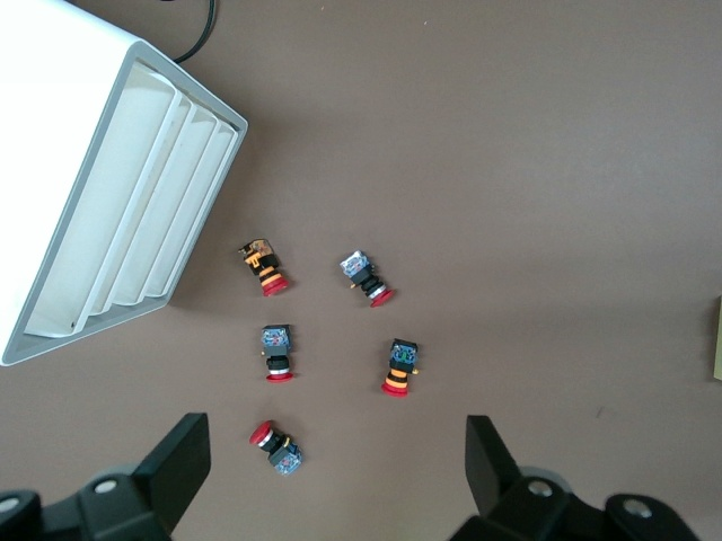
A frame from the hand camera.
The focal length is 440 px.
What depth would a depth sensor at the camera report for the rack at [67, 168], in cm? Roughly is fine. Tell me briefly.
33 cm.
Camera-to-pixel [333, 448] range, in cm? Roughly is fine. Tell me briefly.
Roughly 65 cm.
Find the depth of pixel [588, 29]. I need it in cm. Roughly is fine. Tell me briefly.
Depth: 57 cm.
Quick one: depth of pixel [63, 377], in cm? Roughly is fine. Tell me briefly.
Approximately 65 cm.
closest to cam between pixel [123, 257] and pixel [158, 315]? Tell me briefly.
That would be pixel [123, 257].
Quick one: depth of pixel [1, 196], in cm? Roughly is fine. Tell me briefly.
About 34 cm.
